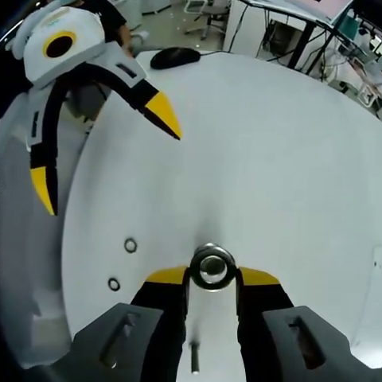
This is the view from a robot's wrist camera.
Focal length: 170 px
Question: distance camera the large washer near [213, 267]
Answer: approximately 12.5 cm

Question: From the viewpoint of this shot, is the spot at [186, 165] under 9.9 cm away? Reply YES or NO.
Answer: NO

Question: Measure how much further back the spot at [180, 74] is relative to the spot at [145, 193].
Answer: approximately 6.7 cm

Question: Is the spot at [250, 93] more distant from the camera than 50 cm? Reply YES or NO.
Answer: NO

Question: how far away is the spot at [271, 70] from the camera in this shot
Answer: approximately 29.1 cm

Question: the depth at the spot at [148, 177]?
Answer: approximately 22.1 cm

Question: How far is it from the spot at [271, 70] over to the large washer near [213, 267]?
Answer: approximately 42.1 cm

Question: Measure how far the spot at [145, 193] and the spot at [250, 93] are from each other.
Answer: approximately 25.5 cm

